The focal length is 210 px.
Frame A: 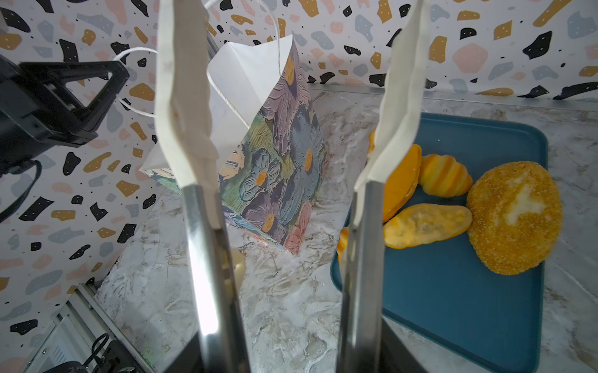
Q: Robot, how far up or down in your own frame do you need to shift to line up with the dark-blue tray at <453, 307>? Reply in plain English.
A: Target offset 7.8 inches down.
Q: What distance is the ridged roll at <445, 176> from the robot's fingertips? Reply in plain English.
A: 13.9 inches in a straight line.
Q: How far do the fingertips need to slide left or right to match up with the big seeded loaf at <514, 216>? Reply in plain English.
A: 11.7 inches right, more or less.
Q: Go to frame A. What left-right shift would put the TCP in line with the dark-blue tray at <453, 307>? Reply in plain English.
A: 9.2 inches right.
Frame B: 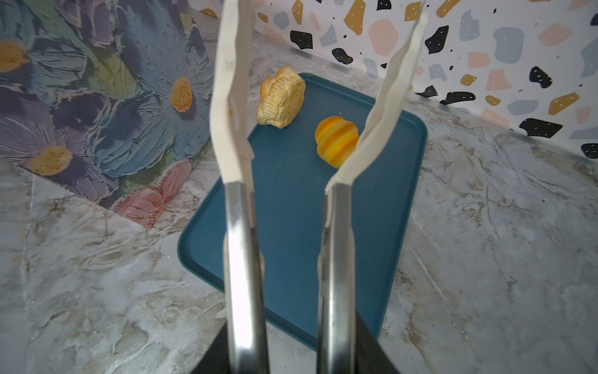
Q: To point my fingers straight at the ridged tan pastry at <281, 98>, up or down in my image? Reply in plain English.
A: It has to go up to point at the ridged tan pastry at <281, 98>.
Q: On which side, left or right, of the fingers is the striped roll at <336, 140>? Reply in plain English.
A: My answer: right.
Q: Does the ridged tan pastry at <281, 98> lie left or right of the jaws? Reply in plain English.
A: From what I can see, left.
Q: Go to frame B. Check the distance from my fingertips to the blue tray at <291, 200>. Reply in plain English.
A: It measures 8.5 inches.
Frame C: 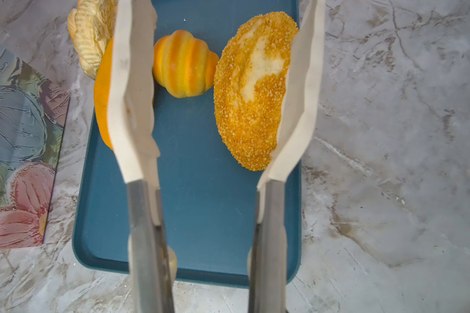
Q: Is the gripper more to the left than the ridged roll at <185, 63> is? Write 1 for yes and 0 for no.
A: 0
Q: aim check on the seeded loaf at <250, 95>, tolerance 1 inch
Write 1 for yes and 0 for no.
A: 0
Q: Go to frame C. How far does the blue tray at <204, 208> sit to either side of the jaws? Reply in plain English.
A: Something like 0.3 inches left.
